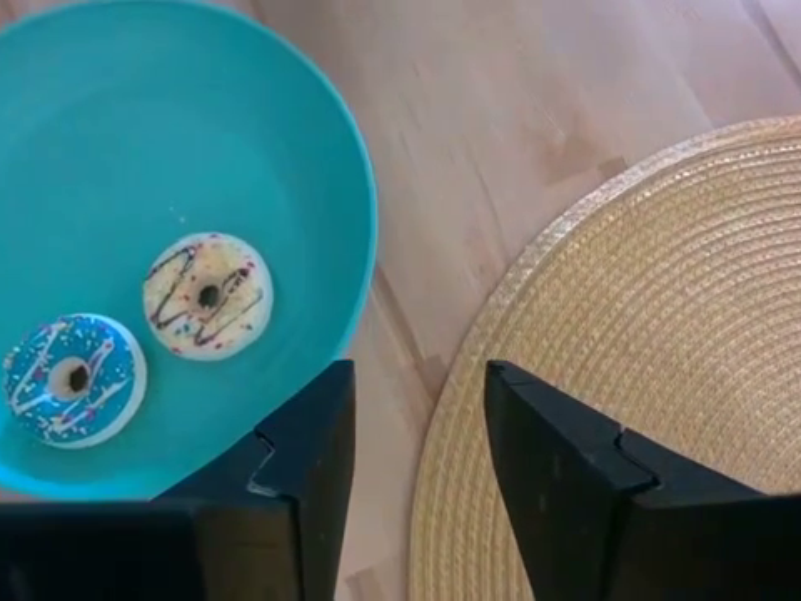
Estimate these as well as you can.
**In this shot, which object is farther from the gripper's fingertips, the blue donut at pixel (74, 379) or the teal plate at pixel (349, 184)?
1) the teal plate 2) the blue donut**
2) the blue donut

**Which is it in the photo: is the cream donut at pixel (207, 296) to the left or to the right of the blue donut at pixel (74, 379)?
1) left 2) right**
2) right

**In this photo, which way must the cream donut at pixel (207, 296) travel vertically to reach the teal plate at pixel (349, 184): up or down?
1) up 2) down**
1) up

